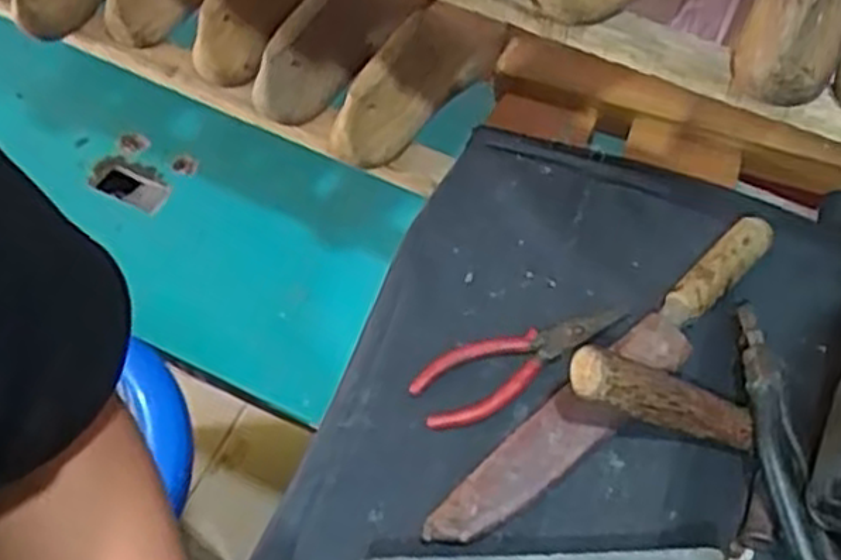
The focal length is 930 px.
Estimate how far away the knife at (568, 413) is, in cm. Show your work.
Edges: (442, 541), (772, 231)
True span across the view ~ 28.4 cm
Apparent span = sqrt((772 - 442)**2 + (541 - 231)**2) = 453 px
Depth = focal length * true span / apparent span = 930 * 28.4 / 453 = 58.3 cm
